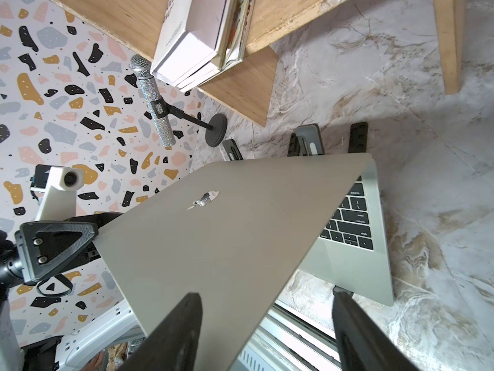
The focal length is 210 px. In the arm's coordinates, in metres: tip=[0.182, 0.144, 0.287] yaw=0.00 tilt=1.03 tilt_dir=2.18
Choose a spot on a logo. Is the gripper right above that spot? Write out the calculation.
Logo: pixel (204, 199)
Where the gripper would land: (408, 273)
Offset right in the image ~ -0.150 m
Offset up in the image ~ 0.079 m
Image right, in the arm's axes = (cos(yaw), sin(yaw)) = (cos(0.00), sin(0.00)) = (1.000, 0.000)
Image up, in the arm's axes = (-sin(yaw), cos(yaw)) = (0.000, 1.000)
Move = offset right * image right + offset up * image up = -0.150 * (1.000, 0.000) + 0.079 * (0.000, 1.000) = (-0.150, 0.079) m
Goal = tip + move = (0.182, 0.144) + (-0.150, 0.079) = (0.032, 0.223) m
Length of the move = sqrt((-0.150)**2 + 0.079**2) = 0.170 m
Lined up (within 0.02 m)? 0.170 >= 0.02, so no
